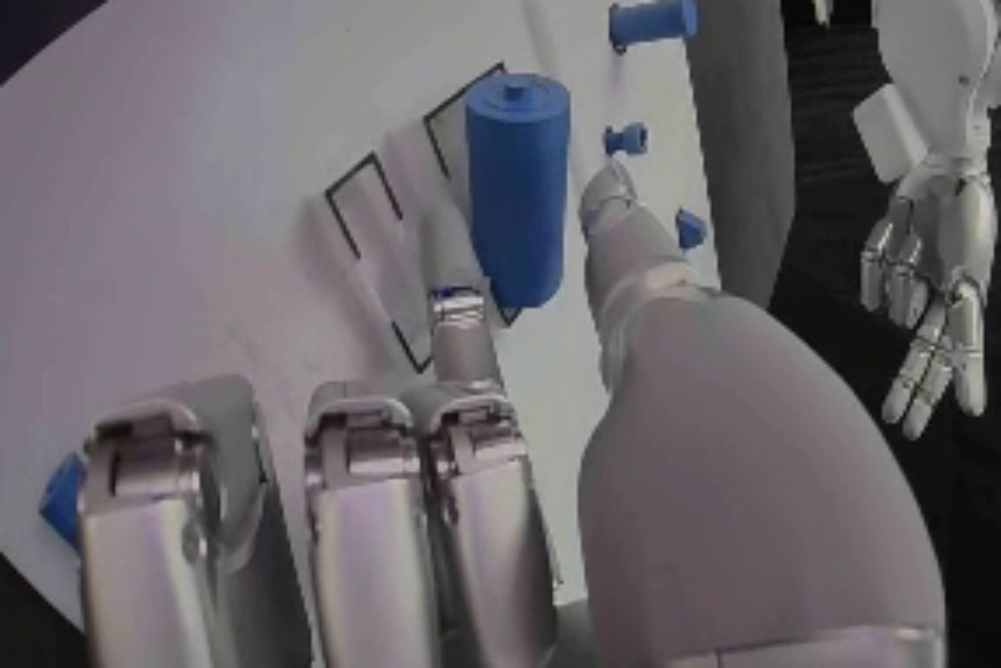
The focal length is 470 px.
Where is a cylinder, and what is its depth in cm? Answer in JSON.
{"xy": [512, 124], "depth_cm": 12.4}
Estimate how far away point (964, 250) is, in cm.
25.0
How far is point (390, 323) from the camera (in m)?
0.149
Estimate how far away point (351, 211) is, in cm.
13.3
